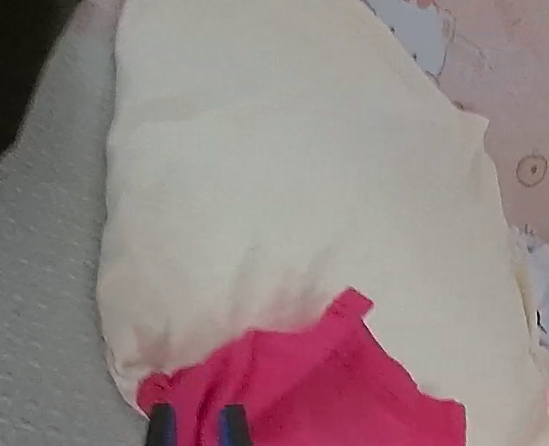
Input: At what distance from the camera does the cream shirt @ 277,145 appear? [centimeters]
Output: 30.5 cm, roughly.
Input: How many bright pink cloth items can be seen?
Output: Just one.
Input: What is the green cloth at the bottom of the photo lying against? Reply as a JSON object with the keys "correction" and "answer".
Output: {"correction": "The cloth at the bottom is bright pink, not green.", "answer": "cream fabric"}
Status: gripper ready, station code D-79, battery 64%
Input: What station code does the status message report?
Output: The station code is D-79.
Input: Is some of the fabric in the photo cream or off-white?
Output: Yes, it is.
